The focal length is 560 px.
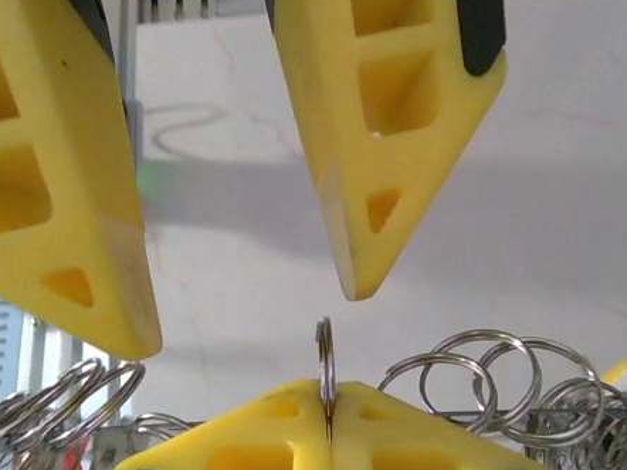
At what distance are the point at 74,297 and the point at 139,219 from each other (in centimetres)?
2.7

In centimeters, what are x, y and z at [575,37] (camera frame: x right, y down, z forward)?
(30.0, -22.6, 61.9)

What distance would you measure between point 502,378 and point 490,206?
158 millimetres

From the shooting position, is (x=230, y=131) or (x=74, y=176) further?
(x=230, y=131)

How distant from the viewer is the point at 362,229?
0.074m

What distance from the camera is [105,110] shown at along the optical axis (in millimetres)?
92

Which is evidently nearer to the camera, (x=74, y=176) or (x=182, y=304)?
(x=74, y=176)

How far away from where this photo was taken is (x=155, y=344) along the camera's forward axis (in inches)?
3.18

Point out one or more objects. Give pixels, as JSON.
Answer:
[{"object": "ring", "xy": [325, 359]}, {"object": "keys", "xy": [590, 428]}]

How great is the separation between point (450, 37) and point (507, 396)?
419 millimetres

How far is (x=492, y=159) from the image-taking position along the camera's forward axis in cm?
54.0

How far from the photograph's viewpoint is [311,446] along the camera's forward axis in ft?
0.232

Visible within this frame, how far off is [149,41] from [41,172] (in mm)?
595

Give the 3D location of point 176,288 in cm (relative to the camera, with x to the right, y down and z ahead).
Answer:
(-11.5, 4.5, 47.5)

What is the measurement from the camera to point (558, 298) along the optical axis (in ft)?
1.558

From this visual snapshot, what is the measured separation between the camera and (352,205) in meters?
0.073

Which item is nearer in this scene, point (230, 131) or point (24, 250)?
point (24, 250)

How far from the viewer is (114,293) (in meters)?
0.071
